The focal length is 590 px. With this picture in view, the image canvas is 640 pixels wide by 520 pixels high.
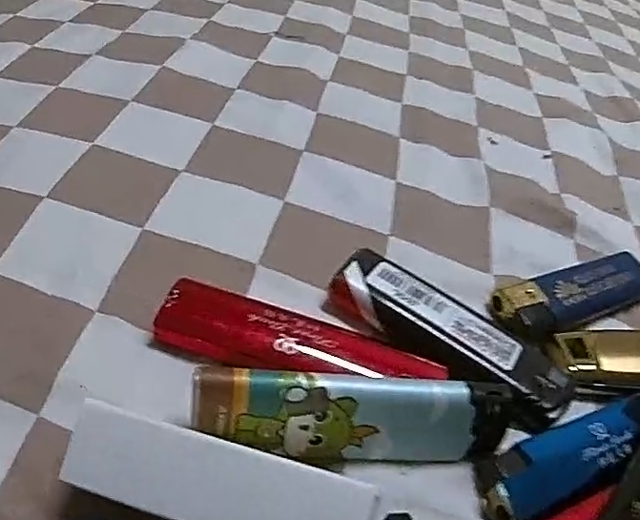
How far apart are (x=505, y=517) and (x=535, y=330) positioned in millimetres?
69

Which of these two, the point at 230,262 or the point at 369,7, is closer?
the point at 230,262

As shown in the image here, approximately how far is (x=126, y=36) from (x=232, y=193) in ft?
0.509

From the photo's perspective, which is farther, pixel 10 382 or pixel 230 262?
pixel 230 262

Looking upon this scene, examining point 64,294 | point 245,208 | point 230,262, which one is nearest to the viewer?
point 64,294

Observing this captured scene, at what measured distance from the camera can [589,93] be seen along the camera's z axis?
350 mm

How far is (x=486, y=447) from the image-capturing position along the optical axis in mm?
143

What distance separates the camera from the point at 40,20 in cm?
30.9

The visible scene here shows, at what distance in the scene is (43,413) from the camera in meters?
0.132

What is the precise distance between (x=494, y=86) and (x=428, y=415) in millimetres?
255

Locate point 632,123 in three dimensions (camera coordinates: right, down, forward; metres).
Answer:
(0.199, -0.095, 0.330)

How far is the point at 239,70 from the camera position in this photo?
287 mm

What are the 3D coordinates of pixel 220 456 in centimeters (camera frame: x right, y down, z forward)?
(-2.0, 3.9, 11.1)

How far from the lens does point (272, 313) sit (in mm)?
161

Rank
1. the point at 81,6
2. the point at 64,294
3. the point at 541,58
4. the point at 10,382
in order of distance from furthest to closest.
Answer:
the point at 541,58 > the point at 81,6 > the point at 64,294 > the point at 10,382

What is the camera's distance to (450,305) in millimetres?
175

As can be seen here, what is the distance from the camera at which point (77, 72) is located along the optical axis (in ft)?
0.866

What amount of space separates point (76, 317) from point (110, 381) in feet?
0.084

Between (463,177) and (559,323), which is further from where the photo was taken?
(463,177)

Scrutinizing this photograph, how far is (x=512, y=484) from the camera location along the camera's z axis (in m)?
0.134

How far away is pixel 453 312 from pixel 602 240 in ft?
0.355

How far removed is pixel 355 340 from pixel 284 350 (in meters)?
0.021

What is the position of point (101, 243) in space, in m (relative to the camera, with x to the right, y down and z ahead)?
(-0.070, -0.007, 0.180)
